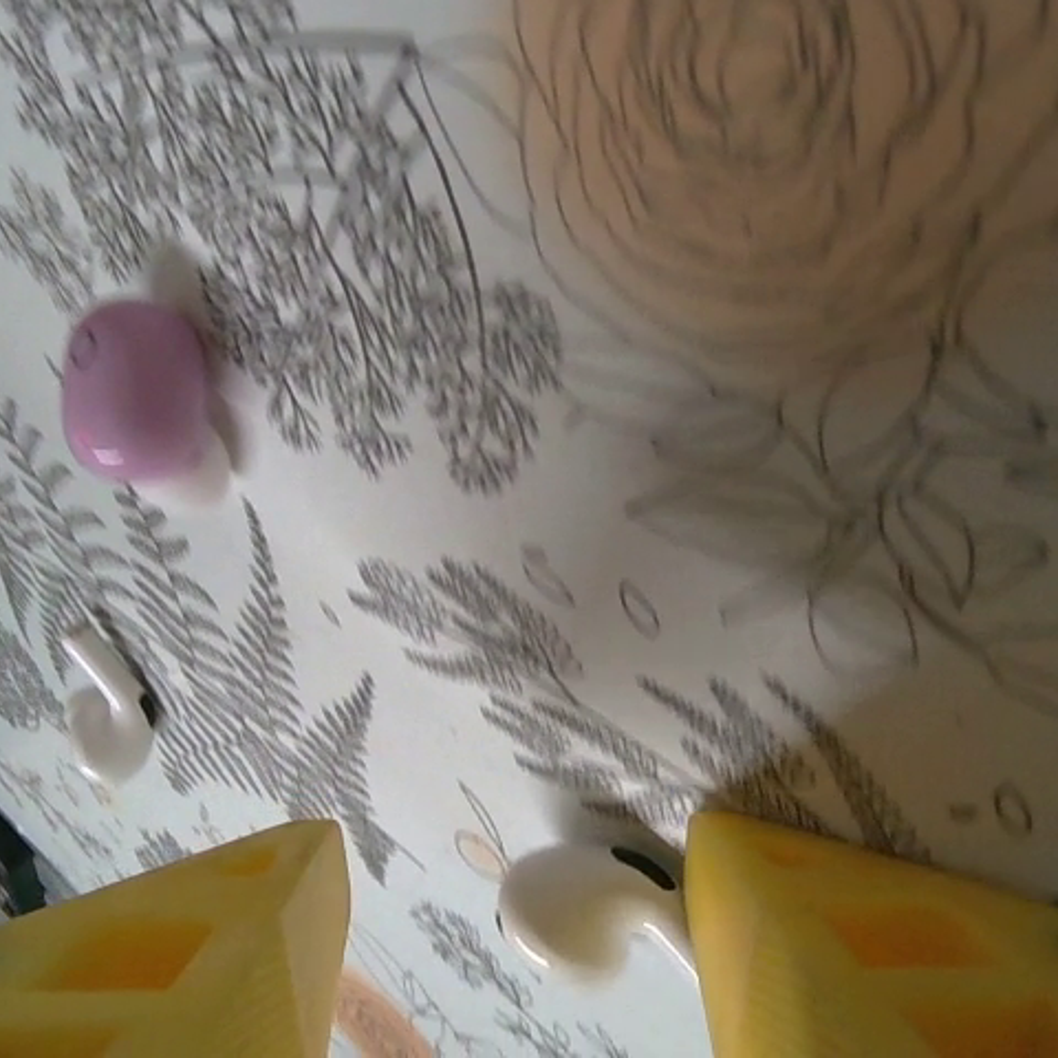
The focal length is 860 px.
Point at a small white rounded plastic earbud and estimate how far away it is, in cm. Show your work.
Location: (574, 902)
Endpoints: (499, 914), (684, 914)
Apparent size = 684 - 499 = 185 px
Physical size ~ 2.1 cm
Distance from the camera = focal length * physical size / apparent size = 860 * 2.1 / 185 = 9.8 cm
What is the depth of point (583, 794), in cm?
10.1
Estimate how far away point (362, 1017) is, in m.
0.18
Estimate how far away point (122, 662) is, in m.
0.17
